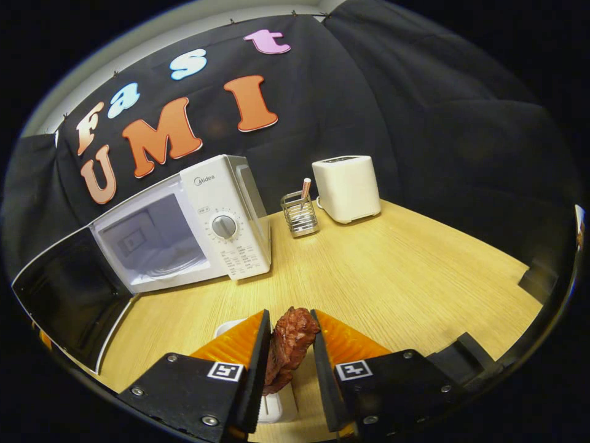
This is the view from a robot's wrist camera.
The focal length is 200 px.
Between the round dial near 224,227 and the cream toaster near 346,187, which is at greater depth? Format: JSON
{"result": "cream toaster"}
distance from camera to the spot at 375,344, in mm? Format: JSON
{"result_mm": 82}
Any idea how far the round dial near 224,227 is from the cream toaster near 346,187, in mm? Format: JSON
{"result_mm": 271}
Find the real distance, not the image one, between the spot at 308,200 and the spot at 331,109. [mm] Format: JSON
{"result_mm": 498}
Estimate the real-world distance between the spot at 375,344 and the spot at 302,229. [mm] Format: JSON
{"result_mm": 402}
Please estimate how far the spot at 288,367 lies from the spot at 300,261. [mm] Format: JSON
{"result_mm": 290}
